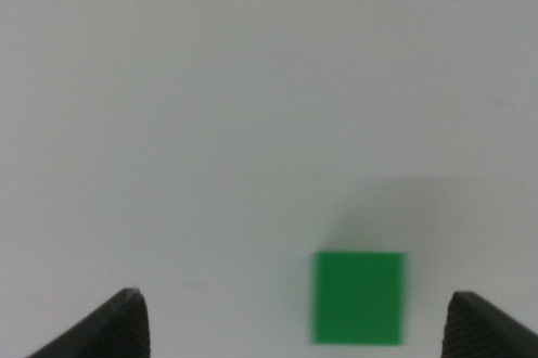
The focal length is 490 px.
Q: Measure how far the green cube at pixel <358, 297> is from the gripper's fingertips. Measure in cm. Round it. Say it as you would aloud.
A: sixteen centimetres
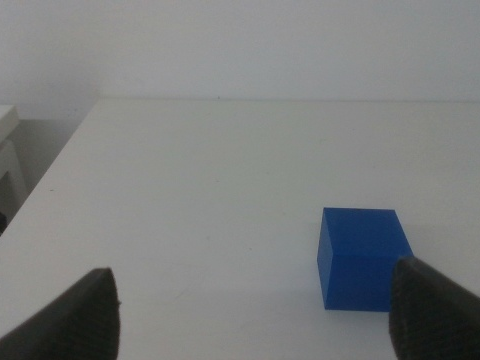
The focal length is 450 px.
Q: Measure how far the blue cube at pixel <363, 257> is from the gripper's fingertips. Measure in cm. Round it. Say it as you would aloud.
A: eighteen centimetres
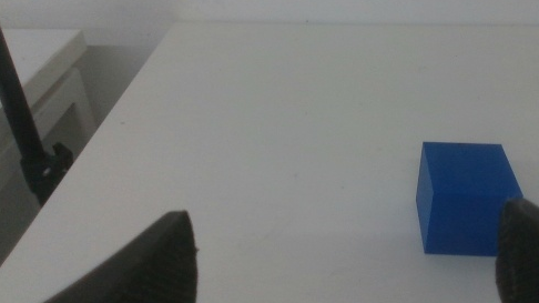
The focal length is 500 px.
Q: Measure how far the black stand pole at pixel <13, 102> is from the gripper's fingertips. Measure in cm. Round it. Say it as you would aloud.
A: thirty-nine centimetres
